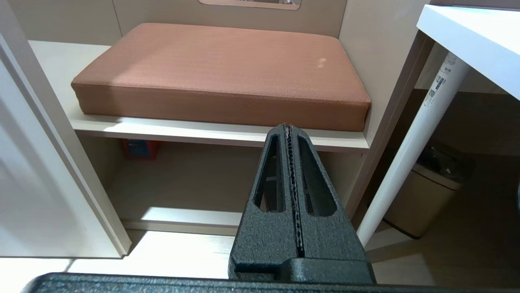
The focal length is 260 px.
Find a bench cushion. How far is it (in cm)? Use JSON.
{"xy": [223, 69], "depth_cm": 64.8}
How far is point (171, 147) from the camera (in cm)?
107.0
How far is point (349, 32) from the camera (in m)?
0.795
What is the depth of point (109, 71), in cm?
61.2
